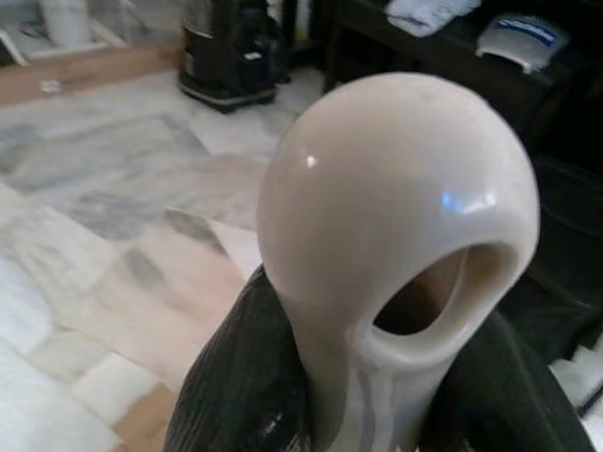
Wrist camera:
**Does the spot at pixel column 165, row 257 appear deeper in the image than the spot at pixel column 602, row 316?**
Yes.

**Which is nearer to us in this shot, the spot at pixel column 15, row 313 or the spot at pixel column 356, row 437?**
spot at pixel column 356, row 437

**The spot at pixel column 553, row 327 is how far from the camera in millimetres? Number only.**
912

**Could you figure out which of the spot at pixel column 332, row 415 and the spot at pixel column 59, row 358 is farther away?**
spot at pixel column 59, row 358

